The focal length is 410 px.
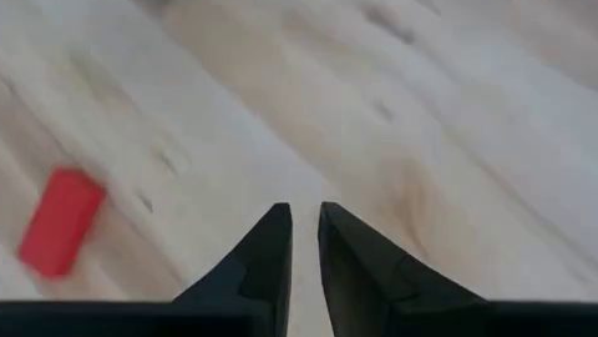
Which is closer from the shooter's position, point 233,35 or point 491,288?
point 491,288

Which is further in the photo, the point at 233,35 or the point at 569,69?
the point at 233,35

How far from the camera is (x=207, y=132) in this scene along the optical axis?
22.7 cm

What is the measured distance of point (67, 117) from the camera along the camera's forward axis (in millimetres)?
247

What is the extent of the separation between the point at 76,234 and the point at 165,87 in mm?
101

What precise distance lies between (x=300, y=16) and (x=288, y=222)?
0.16 meters

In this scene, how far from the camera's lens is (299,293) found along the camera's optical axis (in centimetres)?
21.4

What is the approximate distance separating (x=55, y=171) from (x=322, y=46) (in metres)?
0.17

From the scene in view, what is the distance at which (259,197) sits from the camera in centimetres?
22.0

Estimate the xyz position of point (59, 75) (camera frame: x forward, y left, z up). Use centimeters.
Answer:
(25.0, 15.7, 6.1)

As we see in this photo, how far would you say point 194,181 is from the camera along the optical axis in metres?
0.23

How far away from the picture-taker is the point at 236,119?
22.4cm

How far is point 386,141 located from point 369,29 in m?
0.06

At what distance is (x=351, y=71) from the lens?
0.697ft

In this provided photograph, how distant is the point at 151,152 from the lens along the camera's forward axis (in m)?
0.23

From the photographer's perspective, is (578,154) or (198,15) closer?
(578,154)

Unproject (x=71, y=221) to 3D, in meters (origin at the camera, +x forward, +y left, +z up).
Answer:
(0.228, 0.134, -0.031)

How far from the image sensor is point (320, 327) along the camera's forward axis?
21.1cm

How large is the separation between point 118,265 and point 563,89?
251 millimetres

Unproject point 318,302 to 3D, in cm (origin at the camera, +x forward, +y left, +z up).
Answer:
(21.2, -0.9, -6.9)

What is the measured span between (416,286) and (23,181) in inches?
10.81
